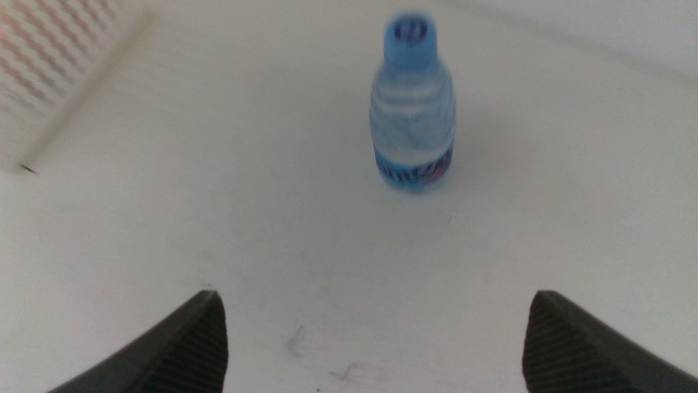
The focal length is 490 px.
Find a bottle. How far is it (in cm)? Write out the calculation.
Pixel: (412, 98)
Opposite edges: (371, 102), (455, 102)
Apparent span = 455 − 371 = 84 px
Physical span ≈ 6.1 cm
Depth = focal length × physical span / apparent span = 490 × 6.1 / 84 = 35.6 cm
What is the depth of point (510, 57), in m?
0.477
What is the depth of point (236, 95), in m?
0.494
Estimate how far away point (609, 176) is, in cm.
41.7
